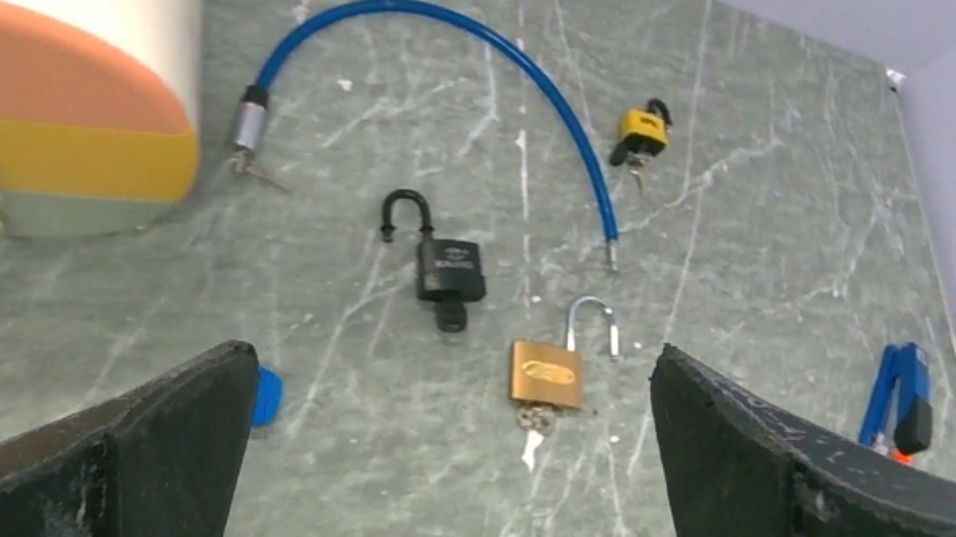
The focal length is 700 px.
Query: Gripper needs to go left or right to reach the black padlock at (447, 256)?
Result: left
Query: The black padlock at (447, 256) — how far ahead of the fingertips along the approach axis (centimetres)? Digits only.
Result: 30.0
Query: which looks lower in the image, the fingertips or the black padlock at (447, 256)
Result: the fingertips
